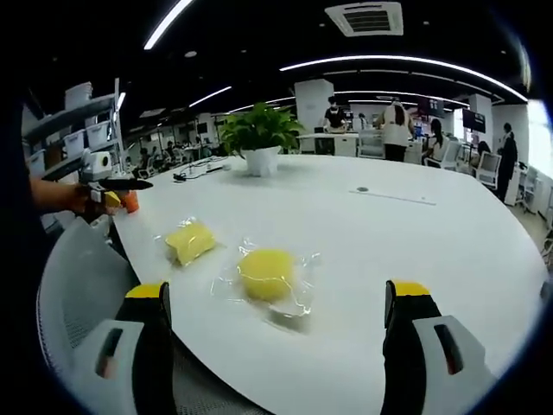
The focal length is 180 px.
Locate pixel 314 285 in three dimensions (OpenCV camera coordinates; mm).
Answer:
(54, 117, 241)

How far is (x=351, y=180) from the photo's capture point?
66.4cm

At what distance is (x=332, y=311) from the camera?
195mm

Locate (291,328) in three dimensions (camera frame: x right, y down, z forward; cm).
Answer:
(1.7, 14.8, 18.2)

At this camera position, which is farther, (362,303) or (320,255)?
(320,255)

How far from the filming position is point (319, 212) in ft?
1.48

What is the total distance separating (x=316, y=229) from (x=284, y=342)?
25.3 cm

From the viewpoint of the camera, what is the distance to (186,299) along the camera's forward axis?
22.9 centimetres

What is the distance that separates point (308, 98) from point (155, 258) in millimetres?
5747

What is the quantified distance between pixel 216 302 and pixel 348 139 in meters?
3.21

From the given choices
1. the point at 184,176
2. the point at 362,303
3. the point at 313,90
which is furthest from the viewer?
the point at 313,90

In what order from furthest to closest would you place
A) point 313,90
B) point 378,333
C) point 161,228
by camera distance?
point 313,90
point 161,228
point 378,333

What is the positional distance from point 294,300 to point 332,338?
0.234 ft

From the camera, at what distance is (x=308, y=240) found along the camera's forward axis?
349 millimetres

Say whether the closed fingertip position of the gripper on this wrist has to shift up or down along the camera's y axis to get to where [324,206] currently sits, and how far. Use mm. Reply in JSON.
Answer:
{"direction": "up", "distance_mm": 51}

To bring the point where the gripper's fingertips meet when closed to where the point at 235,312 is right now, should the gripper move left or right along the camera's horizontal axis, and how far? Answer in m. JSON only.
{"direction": "left", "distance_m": 0.068}

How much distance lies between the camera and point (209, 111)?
529.9 cm

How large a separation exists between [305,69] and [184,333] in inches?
218.75

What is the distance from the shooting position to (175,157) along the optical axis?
16.937 ft

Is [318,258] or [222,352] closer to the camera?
[222,352]

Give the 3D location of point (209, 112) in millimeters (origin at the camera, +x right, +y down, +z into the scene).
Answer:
(-2312, -3105, 5315)

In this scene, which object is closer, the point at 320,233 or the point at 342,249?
the point at 342,249

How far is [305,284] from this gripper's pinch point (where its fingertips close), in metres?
0.14

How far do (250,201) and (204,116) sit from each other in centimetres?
612.9

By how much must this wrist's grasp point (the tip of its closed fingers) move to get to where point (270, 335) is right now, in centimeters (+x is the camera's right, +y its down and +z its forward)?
(-2.1, 10.0, 4.7)

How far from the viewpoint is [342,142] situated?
2935mm

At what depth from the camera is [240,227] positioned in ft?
1.40
